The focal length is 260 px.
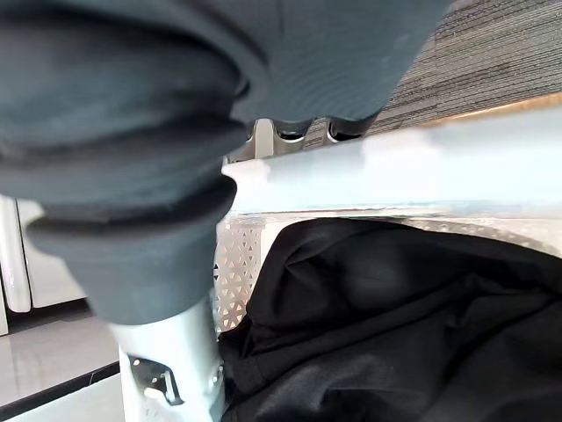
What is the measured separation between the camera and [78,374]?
0.265 metres

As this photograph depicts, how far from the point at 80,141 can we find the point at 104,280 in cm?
3.2

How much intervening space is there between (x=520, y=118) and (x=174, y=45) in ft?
0.357

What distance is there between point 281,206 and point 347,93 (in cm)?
7.7

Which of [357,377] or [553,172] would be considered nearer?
[553,172]

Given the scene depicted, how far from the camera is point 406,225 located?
0.172m

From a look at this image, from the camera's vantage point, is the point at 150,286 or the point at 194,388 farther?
the point at 194,388

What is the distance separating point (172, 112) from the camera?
42 millimetres

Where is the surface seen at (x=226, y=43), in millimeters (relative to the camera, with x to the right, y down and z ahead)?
(-7, -27, 40)

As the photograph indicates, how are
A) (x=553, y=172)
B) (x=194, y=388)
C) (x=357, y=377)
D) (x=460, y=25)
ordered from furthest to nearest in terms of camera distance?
1. (x=460, y=25)
2. (x=357, y=377)
3. (x=194, y=388)
4. (x=553, y=172)

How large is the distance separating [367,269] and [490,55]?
543mm

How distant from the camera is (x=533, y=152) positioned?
8.8cm

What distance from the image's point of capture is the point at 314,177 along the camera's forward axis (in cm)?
13.3

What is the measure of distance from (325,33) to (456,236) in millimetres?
166

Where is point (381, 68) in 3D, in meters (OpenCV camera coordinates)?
(0.025, -0.035, 0.061)

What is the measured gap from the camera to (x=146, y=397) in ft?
0.369

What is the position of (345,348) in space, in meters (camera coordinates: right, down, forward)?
(0.038, 0.068, 0.143)

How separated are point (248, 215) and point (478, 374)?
156 millimetres

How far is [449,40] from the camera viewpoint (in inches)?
19.65

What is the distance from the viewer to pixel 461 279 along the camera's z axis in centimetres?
16.7

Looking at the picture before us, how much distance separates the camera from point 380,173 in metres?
0.122

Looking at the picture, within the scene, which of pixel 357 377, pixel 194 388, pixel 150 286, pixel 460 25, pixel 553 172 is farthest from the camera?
pixel 460 25
